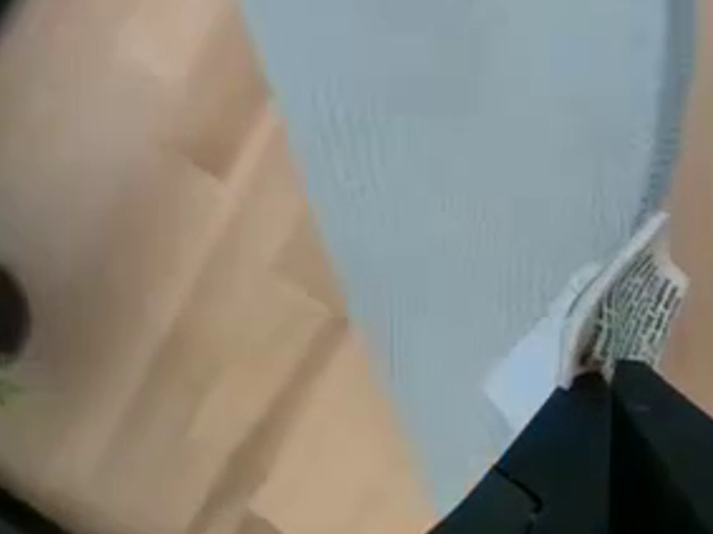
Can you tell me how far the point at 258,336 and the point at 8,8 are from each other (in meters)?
0.214

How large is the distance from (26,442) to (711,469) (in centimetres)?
43.2

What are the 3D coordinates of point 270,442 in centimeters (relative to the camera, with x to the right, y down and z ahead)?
(-4.0, 8.6, 41.5)

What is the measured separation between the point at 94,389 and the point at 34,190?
10.6cm

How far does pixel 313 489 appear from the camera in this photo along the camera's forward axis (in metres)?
0.409

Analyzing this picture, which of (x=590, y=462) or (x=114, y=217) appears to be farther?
(x=114, y=217)

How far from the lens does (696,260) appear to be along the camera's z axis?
36.4 centimetres

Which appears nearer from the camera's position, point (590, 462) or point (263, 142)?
point (590, 462)

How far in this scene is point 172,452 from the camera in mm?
428

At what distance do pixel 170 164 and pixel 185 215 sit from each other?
0.087ft

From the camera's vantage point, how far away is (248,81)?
42.2 cm

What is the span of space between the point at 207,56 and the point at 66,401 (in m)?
0.187

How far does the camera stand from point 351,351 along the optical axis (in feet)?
1.331

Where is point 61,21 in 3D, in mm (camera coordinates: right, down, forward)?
(-147, -125, 448)

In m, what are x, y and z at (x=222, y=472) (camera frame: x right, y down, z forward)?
(-0.063, 0.101, 0.421)

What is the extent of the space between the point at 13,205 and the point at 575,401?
417 millimetres

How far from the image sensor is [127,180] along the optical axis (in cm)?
43.8

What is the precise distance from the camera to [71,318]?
443mm

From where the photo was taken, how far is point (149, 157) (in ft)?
1.426

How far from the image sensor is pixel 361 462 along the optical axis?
40.3 cm
